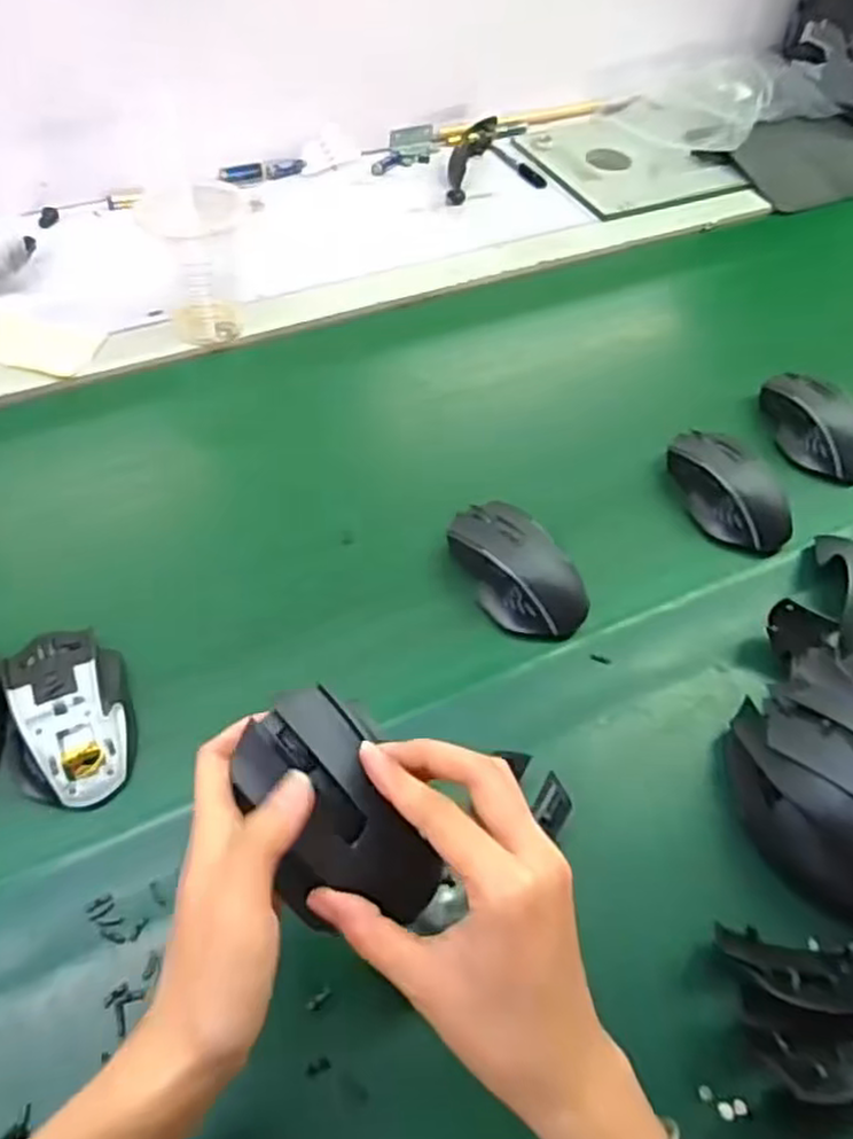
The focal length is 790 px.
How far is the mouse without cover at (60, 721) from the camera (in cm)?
49.4
